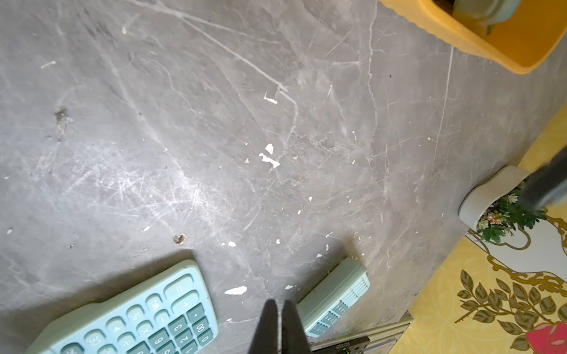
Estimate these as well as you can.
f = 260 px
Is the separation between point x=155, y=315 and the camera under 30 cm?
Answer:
Yes
